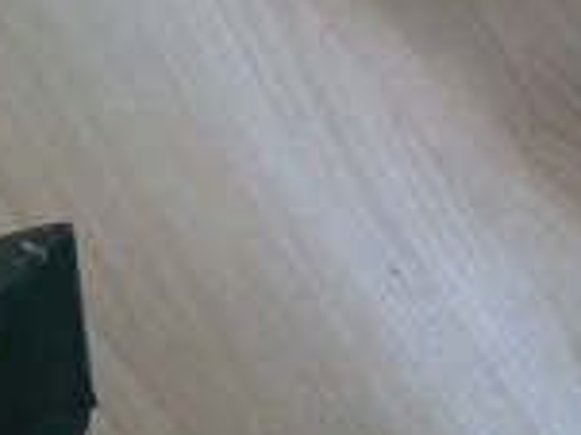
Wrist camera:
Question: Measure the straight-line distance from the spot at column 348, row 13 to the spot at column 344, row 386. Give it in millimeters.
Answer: 111

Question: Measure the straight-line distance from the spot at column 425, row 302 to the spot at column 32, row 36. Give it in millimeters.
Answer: 135

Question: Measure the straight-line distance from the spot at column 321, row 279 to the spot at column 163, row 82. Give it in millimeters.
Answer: 73

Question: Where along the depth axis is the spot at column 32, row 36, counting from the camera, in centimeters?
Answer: 24.9

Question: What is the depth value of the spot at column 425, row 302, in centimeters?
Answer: 22.9

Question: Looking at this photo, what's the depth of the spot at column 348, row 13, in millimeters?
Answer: 252

